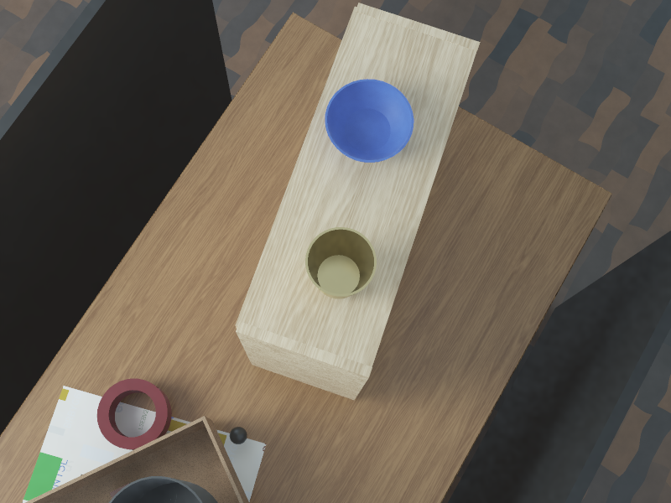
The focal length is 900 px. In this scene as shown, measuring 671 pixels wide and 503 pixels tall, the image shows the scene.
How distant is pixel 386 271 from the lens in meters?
1.203

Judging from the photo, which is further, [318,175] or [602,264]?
[602,264]

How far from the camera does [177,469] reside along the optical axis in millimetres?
1479

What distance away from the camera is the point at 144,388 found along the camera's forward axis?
4.804ft

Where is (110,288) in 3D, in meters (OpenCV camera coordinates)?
(-0.390, 0.065, 1.553)

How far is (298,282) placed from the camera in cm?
119.6

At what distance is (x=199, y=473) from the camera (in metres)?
1.478

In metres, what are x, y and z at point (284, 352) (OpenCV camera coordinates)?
(-0.069, 0.137, 1.214)

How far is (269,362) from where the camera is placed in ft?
4.596

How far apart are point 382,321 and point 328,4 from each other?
164.3 cm

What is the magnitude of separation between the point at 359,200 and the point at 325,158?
0.077 meters

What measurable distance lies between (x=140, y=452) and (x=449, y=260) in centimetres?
61.6

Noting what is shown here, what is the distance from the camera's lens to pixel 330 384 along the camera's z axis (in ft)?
4.618

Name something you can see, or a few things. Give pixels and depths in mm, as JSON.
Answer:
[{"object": "cup", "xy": [340, 261], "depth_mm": 1200}, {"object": "ball", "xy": [238, 435], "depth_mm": 1470}, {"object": "bowl", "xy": [369, 121], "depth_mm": 1250}]

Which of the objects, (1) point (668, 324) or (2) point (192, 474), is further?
(2) point (192, 474)

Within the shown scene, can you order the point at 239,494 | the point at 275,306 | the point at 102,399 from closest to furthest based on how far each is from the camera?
the point at 275,306 < the point at 239,494 < the point at 102,399

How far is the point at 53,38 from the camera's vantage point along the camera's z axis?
255.7cm

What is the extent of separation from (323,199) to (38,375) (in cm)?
122.9
